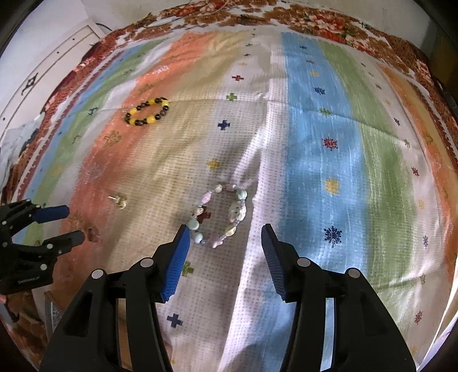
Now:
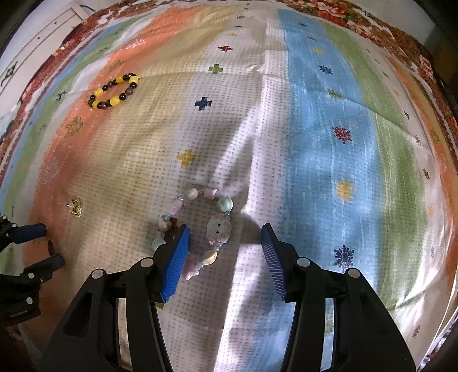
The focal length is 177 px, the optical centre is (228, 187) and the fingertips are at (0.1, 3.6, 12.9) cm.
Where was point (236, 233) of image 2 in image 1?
[249, 213]
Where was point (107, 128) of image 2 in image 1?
[146, 141]
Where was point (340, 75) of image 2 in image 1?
[332, 94]
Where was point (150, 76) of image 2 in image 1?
[179, 101]
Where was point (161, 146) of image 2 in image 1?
[193, 156]
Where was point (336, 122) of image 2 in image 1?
[325, 134]
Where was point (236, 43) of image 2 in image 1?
[246, 72]
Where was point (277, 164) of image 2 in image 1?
[278, 168]
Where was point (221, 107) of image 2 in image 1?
[237, 127]
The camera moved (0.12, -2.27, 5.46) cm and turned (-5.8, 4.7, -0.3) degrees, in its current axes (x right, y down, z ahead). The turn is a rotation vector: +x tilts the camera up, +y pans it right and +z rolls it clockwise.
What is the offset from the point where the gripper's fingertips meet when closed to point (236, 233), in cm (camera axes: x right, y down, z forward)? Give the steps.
Same point in image 1: (249, 213)
Lens distortion: small
With the camera's turn undone = (249, 213) rotated by (5.8, -4.7, 0.3) degrees = (234, 195)
Parallax in y = 195 - 233 = -38 px
Pixels from centre = 195 - 187 = 8 px
Depth = (focal length * move down - pixels from centre * move ahead) / parallax = (177 * (-2.27) - 8 * 5.46) / (-38) = (-401.79 - 43.68) / (-38) = -445.47 / (-38) = 11.7 cm
Right of the camera = (x - centre x) * depth / focal length = (236 - 228) * 11.7 / 177 = 0.5 cm
Down from the camera = (y - centre y) * depth / focal length = (233 - 187) * 11.7 / 177 = 3.0 cm
From the fingertips = (right, down, depth) - fingertips = (0.5, 3.0, 11.7) - (0.1, 3.6, 12.9) = (0.4, -0.6, -1.2) cm
Would the fingertips close on that exact spot? yes
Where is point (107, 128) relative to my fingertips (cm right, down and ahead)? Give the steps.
Same point in image 1: (146, 141)
Lens distortion: too large to triangulate
Estimated depth ~ 15.6 cm
Right of the camera ~ -13.7 cm
Down from the camera ~ -6.7 cm
From the fingertips = (right, down, depth) - fingertips = (-13.7, -6.7, 15.6) - (0.1, 3.6, 12.9) = (-13.8, -10.3, 2.7) cm
Would the fingertips close on that exact spot? no
